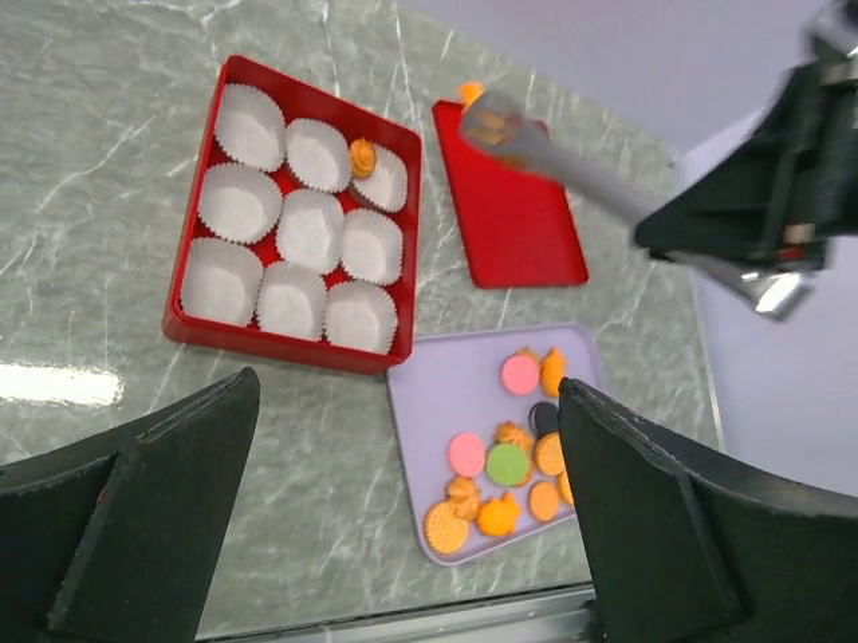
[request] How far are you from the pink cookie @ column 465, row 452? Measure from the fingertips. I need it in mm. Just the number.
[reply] 401
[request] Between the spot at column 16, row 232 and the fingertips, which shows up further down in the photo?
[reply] the fingertips
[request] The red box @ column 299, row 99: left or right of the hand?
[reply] left
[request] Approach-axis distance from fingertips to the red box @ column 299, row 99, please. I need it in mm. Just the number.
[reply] 402
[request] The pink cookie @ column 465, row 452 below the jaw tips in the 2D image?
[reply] yes
